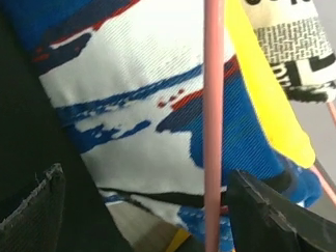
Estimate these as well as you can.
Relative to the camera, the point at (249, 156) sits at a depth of 159 mm.
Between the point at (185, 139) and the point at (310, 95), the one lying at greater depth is the point at (310, 95).
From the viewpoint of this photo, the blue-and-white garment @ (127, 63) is 156 mm away.
